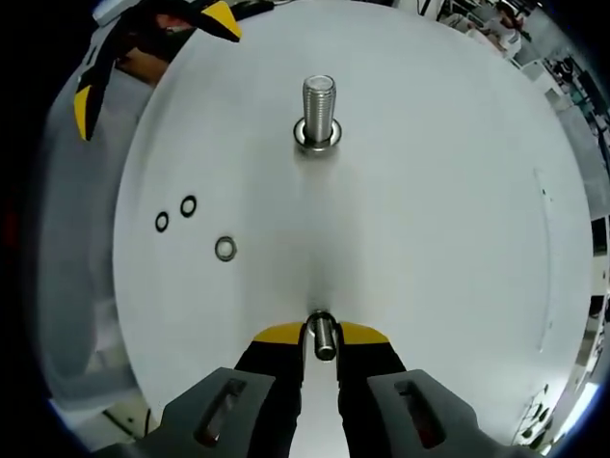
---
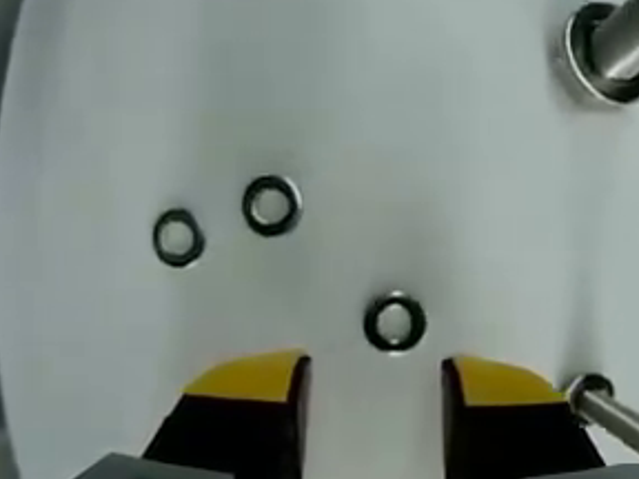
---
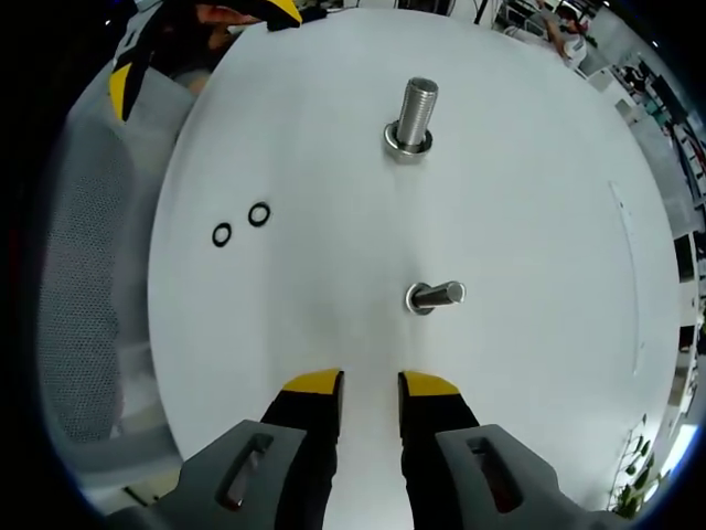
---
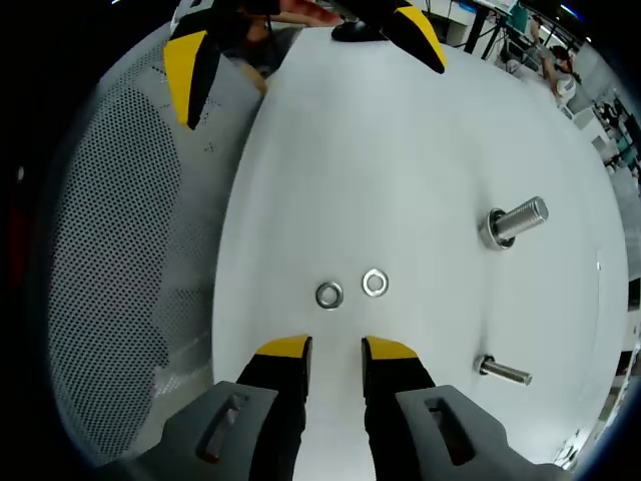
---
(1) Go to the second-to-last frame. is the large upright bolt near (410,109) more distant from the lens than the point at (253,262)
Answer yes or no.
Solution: No
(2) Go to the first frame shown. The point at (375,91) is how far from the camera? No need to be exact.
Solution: About 16 cm
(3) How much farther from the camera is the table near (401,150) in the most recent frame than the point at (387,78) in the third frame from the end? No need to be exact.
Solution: 3 cm
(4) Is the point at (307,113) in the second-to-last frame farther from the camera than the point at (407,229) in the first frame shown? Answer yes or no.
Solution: Yes
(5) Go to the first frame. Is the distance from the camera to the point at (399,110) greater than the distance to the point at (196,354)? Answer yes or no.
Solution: Yes
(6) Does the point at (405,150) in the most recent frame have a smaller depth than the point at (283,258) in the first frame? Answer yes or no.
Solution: No
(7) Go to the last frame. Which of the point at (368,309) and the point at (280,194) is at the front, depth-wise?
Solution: The point at (368,309)
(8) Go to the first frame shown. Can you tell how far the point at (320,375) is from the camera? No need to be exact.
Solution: About 13 cm
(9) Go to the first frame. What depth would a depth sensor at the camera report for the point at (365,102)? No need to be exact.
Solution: About 16 cm
